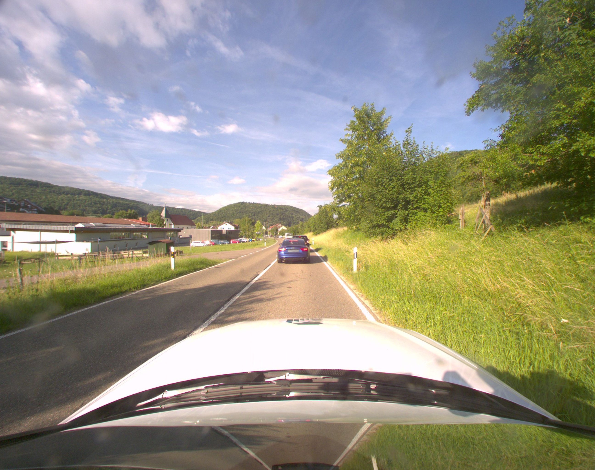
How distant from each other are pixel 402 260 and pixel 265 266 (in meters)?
6.33

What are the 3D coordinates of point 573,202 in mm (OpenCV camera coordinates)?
(7063, -805, 5781)

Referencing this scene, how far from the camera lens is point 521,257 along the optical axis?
5.18 m

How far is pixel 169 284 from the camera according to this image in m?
7.18

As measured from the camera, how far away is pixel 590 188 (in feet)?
18.6

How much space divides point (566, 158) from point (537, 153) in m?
1.96

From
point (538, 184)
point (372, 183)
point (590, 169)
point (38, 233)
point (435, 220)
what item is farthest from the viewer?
point (38, 233)

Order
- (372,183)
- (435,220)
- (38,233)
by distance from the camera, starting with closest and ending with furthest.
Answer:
(435,220) → (372,183) → (38,233)

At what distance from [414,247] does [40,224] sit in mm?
75639

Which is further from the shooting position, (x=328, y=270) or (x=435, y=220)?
(x=435, y=220)

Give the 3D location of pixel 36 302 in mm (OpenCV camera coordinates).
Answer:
(-5519, 1406, 4631)

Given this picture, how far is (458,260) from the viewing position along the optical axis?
6.15 m

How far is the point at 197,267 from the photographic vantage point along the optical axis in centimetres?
1044

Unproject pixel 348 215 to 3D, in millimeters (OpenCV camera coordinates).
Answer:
(4910, -1913, 23595)

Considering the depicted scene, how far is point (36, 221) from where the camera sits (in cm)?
4927

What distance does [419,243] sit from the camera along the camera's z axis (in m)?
9.97

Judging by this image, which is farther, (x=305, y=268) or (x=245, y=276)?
(x=305, y=268)

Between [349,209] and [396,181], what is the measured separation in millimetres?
12150

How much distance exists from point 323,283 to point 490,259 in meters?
4.37

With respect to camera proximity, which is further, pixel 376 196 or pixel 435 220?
pixel 376 196

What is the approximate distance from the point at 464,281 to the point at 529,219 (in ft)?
17.3

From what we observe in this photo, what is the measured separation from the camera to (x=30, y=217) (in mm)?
51302

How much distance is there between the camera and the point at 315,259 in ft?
46.8
